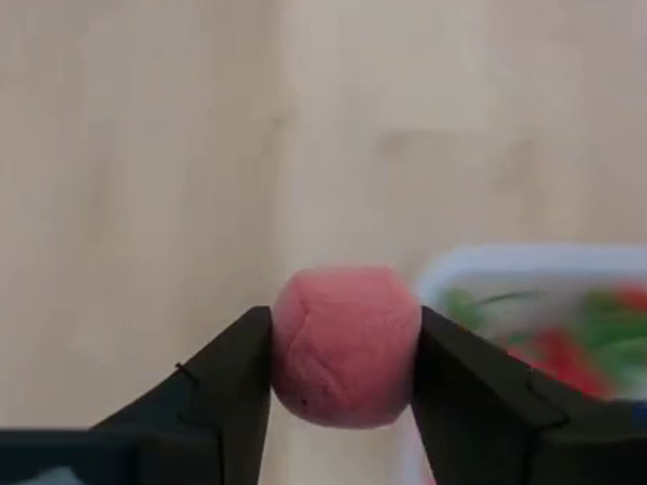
Point (14, 263) and the pink ball @ (346, 345): which is further from the camera?
(a) point (14, 263) (b) the pink ball @ (346, 345)
(a) point (14, 263)
Work out how far point (312, 462) is from the camera's viewpoint.
(a) 21.8 centimeters (b) 35.3 centimeters
(a) 21.8 centimeters
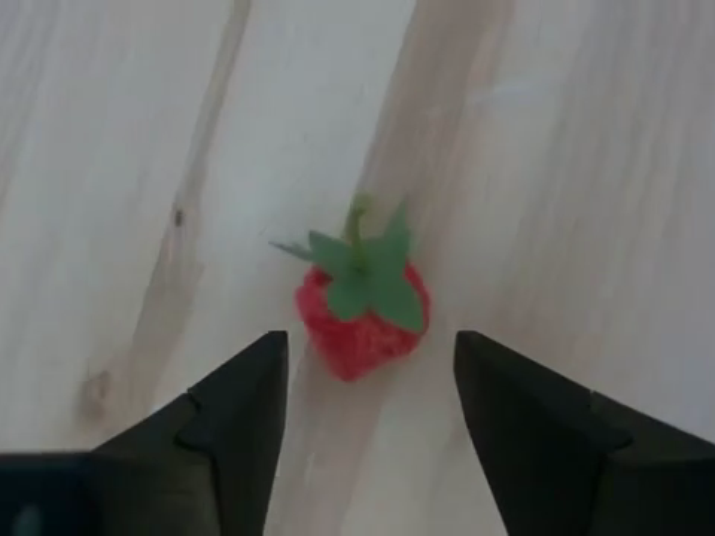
Work out how far the red strawberry @ (358, 305) is from the camera's viewpoint.
(a) 22.6 centimeters (b) 71.2 centimeters (c) 12.8 centimeters (d) 40.1 centimeters
(c) 12.8 centimeters
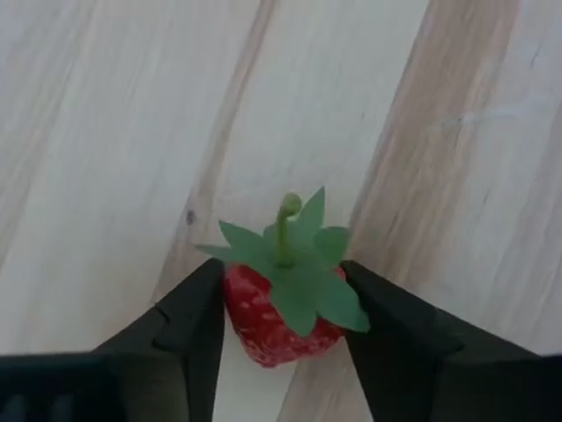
Work out how far the small red strawberry @ (279, 307) is from the camera's viewpoint.
(a) 8.5 centimeters (b) 4.6 centimeters
(a) 8.5 centimeters
